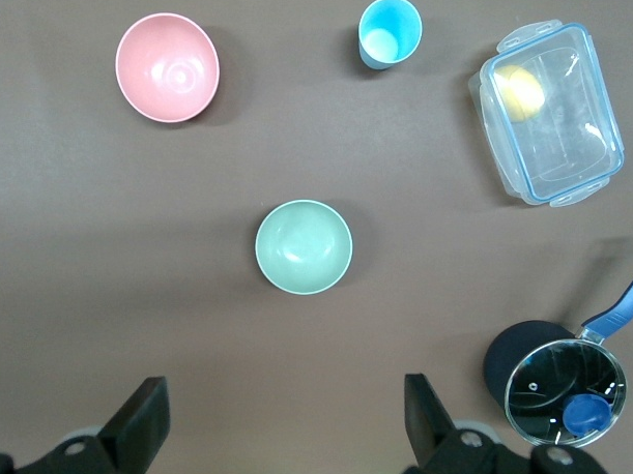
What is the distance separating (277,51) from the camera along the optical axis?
0.56 metres

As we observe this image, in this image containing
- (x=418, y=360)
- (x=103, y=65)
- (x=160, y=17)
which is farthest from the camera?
(x=418, y=360)

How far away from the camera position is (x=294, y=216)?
0.60 metres

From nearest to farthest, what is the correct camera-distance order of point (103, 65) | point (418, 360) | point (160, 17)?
point (160, 17)
point (103, 65)
point (418, 360)

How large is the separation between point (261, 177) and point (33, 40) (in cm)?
37.1

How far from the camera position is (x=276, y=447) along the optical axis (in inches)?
26.48

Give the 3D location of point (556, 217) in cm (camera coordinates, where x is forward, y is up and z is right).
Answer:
(60.9, 2.9, 36.6)

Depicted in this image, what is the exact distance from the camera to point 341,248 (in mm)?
597

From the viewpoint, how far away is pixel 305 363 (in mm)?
648

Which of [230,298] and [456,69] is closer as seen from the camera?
[456,69]

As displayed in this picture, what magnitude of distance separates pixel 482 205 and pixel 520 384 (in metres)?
0.27

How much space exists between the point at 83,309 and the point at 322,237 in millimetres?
396

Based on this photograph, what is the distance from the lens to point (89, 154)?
0.59m

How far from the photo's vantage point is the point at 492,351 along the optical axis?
63.9 cm

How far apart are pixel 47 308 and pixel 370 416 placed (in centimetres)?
54.9

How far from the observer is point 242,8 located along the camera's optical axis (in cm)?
55.0

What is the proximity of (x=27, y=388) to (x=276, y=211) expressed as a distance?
50.6cm

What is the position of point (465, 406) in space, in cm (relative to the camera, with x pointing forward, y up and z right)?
(66.5, -28.2, 24.8)

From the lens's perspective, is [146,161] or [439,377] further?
[439,377]

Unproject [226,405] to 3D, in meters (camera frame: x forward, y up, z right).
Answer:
(0.658, -0.277, -0.148)

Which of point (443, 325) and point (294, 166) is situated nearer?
point (294, 166)

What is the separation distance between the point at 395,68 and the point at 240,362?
1.664 ft

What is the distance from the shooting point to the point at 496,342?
2.097 ft
